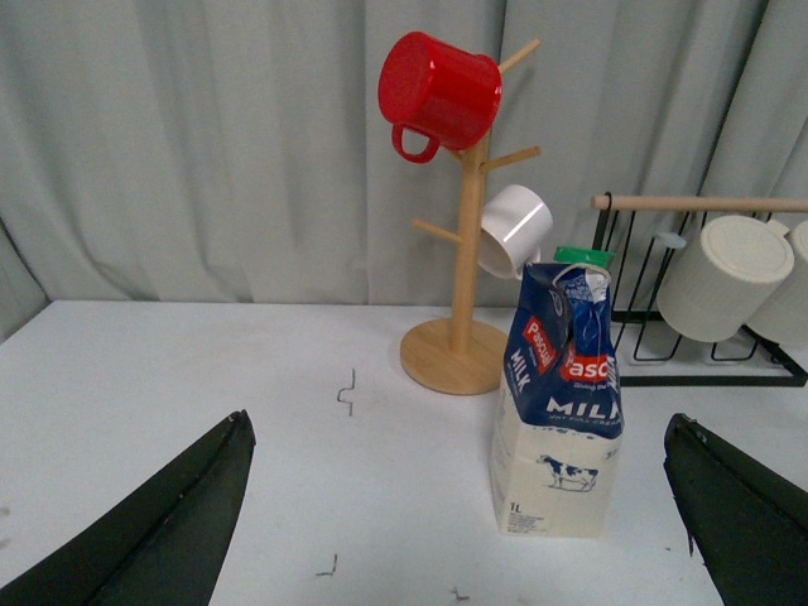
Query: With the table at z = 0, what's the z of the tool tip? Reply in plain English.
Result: I'd estimate 25.0 cm.
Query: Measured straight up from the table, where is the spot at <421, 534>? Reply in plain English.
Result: Its height is 0.0 cm.
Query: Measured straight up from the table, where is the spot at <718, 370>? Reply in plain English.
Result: It's 0.0 cm up.
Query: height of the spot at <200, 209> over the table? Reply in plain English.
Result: It's 13.2 cm up.
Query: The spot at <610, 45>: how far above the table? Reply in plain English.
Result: It's 29.8 cm up.
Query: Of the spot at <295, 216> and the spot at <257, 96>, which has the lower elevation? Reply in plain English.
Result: The spot at <295, 216> is lower.
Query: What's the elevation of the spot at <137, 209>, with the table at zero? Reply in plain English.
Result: It's 13.5 cm up.
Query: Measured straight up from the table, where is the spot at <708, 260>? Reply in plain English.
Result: It's 14.5 cm up.
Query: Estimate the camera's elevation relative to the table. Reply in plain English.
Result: It's 32.0 cm up.
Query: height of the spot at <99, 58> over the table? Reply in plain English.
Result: Its height is 28.3 cm.
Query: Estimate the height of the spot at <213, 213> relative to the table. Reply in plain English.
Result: It's 12.9 cm up.
